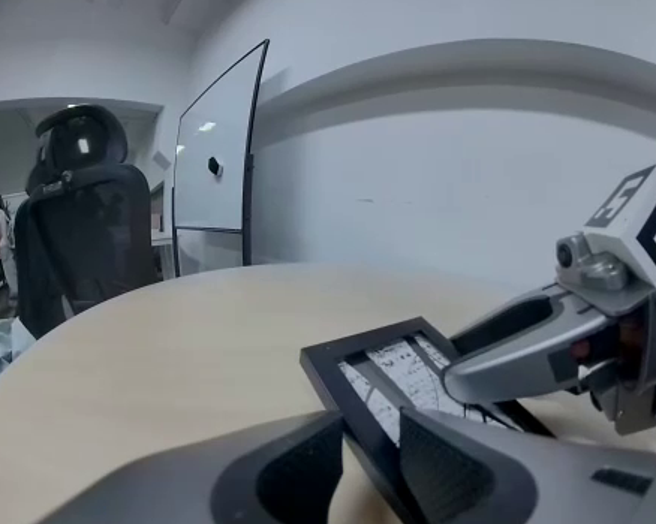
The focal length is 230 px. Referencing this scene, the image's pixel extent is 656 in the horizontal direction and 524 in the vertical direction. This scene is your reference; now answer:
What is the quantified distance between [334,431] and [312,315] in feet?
0.870

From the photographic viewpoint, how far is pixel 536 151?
0.485 meters

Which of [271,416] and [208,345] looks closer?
[271,416]

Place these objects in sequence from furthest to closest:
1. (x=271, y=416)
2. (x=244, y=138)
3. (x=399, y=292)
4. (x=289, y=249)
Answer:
(x=289, y=249) > (x=244, y=138) > (x=399, y=292) > (x=271, y=416)

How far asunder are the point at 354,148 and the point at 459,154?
0.425 meters

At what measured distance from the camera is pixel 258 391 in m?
0.178

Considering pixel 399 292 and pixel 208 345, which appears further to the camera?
pixel 399 292

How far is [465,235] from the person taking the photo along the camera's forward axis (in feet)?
2.148

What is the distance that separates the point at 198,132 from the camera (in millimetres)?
1284

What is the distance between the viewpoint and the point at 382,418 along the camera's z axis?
3.71 inches

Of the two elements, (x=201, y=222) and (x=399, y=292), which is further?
(x=201, y=222)

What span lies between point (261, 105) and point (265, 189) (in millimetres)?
452

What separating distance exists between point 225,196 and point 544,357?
1.201m

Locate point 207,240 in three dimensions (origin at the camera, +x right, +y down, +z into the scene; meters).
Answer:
(-1.088, -0.217, 2.002)

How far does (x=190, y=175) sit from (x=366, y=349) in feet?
5.426

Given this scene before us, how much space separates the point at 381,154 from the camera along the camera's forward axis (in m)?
0.836

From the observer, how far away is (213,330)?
0.958ft

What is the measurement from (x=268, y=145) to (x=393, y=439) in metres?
1.475

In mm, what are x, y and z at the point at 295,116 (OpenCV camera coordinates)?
(-185, -768, 1131)

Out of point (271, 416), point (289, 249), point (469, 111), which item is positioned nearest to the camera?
point (271, 416)

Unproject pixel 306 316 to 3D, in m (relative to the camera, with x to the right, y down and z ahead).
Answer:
(-0.035, 0.084, 0.345)

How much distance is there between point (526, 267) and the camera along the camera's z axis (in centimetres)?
52.7

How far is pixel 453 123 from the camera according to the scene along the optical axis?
2.125 ft
